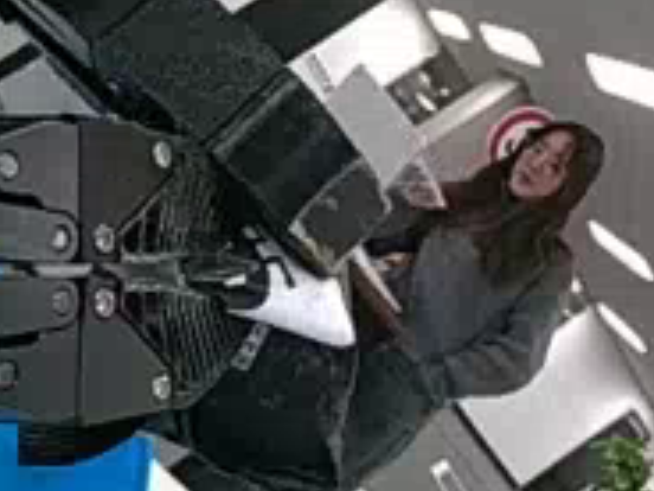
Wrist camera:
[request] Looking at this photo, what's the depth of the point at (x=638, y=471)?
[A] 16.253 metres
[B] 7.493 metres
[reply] B
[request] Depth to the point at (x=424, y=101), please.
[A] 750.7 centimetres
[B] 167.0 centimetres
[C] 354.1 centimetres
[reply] A
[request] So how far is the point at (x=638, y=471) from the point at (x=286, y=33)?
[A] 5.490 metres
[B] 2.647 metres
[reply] A
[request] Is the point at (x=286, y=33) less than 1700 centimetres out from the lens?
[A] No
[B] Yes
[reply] B
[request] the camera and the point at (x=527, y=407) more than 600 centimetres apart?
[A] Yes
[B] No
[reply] A
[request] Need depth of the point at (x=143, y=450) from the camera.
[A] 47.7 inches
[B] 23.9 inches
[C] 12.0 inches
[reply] B
